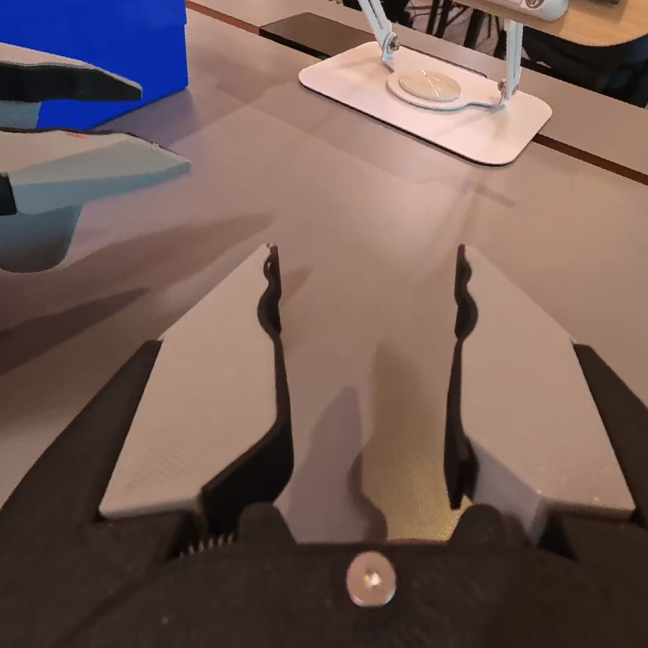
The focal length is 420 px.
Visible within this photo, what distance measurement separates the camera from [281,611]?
0.166 feet

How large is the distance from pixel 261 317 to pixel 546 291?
214mm

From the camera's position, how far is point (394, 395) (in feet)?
0.668

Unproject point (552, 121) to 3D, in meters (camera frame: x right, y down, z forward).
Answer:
(0.233, -0.205, 0.388)

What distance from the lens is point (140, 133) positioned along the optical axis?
32.6 centimetres

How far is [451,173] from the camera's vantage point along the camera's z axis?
32.0cm

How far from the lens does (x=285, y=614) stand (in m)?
0.051

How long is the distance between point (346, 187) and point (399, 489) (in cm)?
20.7

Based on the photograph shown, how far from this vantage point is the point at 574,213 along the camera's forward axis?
0.978ft

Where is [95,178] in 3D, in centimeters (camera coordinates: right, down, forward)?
(-7.7, -5.1, 15.2)

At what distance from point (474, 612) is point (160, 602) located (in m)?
0.035

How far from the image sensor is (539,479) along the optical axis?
6.4 centimetres

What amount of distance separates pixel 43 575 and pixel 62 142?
13.6 cm

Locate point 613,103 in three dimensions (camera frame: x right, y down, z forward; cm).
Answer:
(32.7, -24.7, 42.3)

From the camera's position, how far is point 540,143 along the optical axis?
1.177 feet

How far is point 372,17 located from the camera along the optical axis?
0.377 m

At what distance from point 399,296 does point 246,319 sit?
155 mm

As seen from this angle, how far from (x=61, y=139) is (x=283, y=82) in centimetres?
30.5
